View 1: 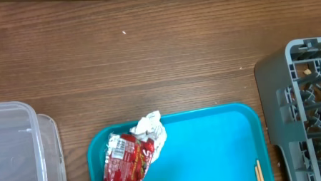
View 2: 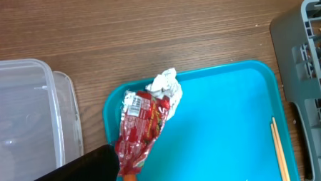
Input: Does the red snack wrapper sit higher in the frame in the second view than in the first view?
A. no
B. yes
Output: B
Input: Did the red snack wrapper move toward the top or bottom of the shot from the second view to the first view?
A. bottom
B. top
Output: A
